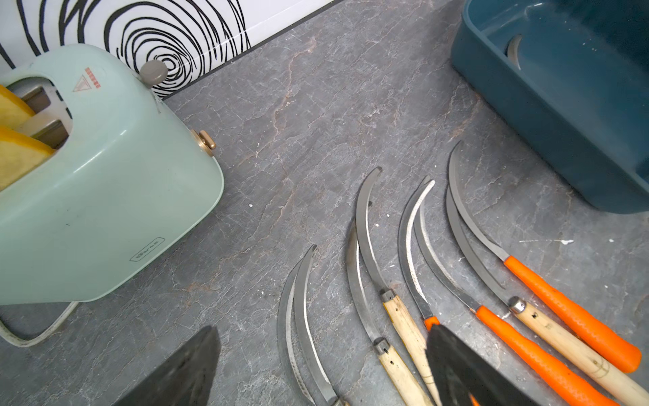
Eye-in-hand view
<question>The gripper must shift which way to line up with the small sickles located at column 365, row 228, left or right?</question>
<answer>Right</answer>
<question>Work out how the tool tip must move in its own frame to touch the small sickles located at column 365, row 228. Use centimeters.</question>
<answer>Right by 5.7 centimeters, down by 7.5 centimeters and forward by 19.3 centimeters</answer>
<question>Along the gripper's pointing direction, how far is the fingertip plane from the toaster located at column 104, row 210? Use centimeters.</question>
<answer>10.9 centimeters</answer>
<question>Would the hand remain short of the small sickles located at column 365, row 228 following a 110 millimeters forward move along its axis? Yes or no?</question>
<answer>Yes</answer>
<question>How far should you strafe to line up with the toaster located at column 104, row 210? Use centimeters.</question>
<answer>Left by 18.7 centimeters</answer>
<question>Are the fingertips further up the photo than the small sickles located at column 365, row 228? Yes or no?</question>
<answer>No</answer>
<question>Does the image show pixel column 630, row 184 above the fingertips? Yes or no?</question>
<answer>Yes</answer>
